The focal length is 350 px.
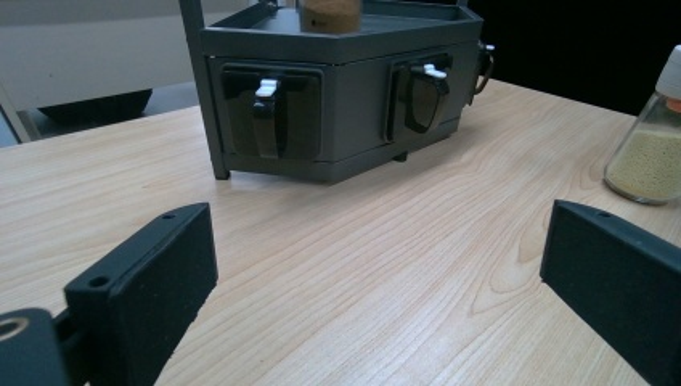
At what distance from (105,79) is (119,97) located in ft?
1.478

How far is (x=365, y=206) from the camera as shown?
1.220 ft

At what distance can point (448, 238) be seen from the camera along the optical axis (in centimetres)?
33.1

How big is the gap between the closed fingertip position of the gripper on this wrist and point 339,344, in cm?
15.0

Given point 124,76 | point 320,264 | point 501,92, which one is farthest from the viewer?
point 124,76

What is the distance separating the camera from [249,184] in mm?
403

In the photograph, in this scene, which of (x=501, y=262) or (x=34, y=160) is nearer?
(x=501, y=262)

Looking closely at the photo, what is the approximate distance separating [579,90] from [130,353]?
41.98 inches

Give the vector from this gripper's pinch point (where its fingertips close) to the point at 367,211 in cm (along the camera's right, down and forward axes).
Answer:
(1.7, 1.1, 25.1)

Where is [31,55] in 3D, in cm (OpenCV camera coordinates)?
(-110.7, -49.3, 123.8)

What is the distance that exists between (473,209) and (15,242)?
0.435 meters

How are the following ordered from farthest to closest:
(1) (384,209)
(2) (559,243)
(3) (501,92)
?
1. (3) (501,92)
2. (1) (384,209)
3. (2) (559,243)

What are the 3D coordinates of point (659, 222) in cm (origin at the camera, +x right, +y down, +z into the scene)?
(33.1, 3.0, 36.0)

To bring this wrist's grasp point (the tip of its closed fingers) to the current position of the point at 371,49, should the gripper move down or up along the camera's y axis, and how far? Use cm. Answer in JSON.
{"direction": "up", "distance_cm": 14.7}

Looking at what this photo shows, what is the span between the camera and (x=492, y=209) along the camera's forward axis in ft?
1.224

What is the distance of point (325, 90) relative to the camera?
33.3 cm

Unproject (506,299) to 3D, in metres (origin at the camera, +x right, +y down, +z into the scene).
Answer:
(0.128, 0.082, 0.267)

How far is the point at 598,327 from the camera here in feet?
0.271

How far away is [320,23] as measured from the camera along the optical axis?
34.9 centimetres

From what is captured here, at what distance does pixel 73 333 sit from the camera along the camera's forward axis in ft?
0.191

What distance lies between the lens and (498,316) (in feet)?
0.834

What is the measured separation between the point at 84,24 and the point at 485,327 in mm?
1617

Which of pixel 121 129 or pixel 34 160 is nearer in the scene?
pixel 34 160

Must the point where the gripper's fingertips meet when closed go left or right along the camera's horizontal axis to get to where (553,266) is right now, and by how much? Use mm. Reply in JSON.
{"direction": "right", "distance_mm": 49}

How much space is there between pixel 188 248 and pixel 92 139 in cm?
52.7

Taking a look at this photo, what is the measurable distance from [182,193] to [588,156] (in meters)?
0.544

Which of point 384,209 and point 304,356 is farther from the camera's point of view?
point 384,209
